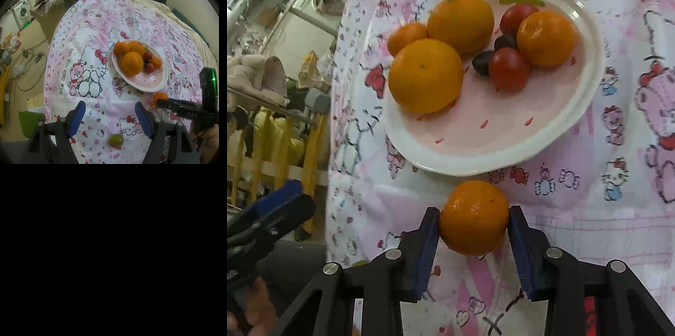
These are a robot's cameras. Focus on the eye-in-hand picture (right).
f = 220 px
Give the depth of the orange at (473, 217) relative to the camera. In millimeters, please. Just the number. 103
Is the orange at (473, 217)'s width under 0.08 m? Yes.
